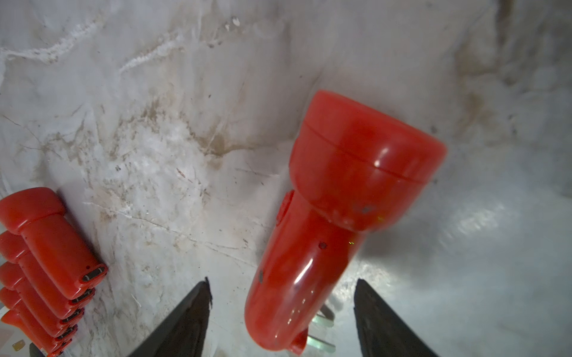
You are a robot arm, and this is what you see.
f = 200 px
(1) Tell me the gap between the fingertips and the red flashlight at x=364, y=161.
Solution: About 2.8 in from the red flashlight at x=364, y=161.
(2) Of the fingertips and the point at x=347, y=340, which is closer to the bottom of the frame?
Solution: The point at x=347, y=340 is closer to the bottom edge than the fingertips.
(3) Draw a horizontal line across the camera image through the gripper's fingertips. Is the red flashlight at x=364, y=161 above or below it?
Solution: In the camera image, the red flashlight at x=364, y=161 is above the gripper's fingertips.
